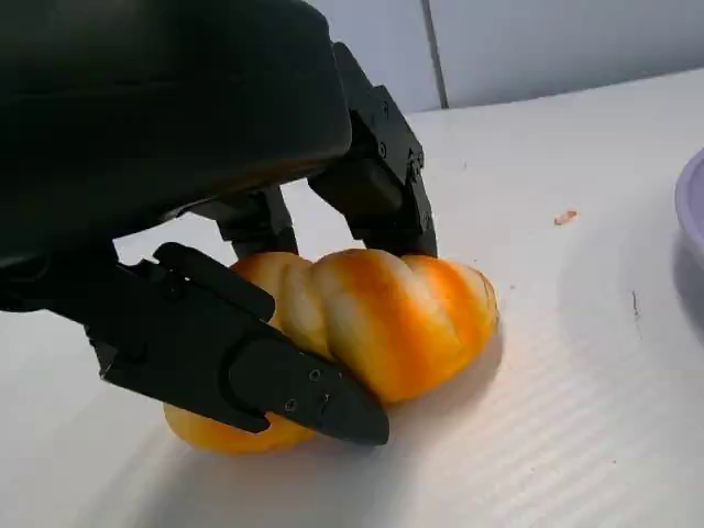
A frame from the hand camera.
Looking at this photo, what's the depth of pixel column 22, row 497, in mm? 158 mm.
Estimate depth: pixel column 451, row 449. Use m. 0.127 m.
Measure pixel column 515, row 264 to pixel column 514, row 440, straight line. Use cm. 9.0 cm.
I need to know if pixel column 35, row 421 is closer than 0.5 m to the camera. Yes.
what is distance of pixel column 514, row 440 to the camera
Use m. 0.125 m.
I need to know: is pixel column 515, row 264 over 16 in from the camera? No.
